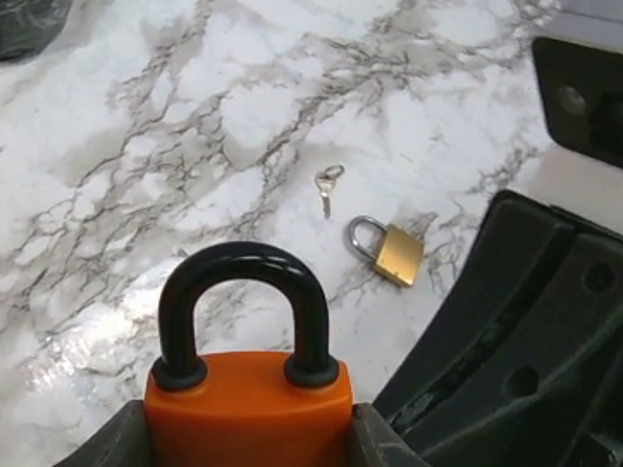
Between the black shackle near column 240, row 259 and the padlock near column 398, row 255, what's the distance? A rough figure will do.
Estimated: 37 centimetres.
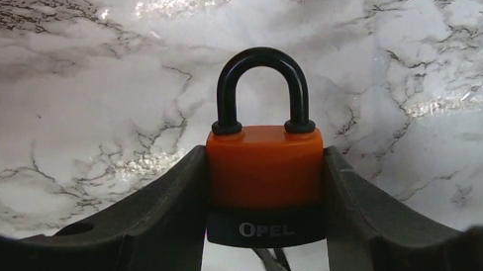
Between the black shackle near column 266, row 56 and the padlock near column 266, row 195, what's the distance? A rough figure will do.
Estimated: 5 centimetres.
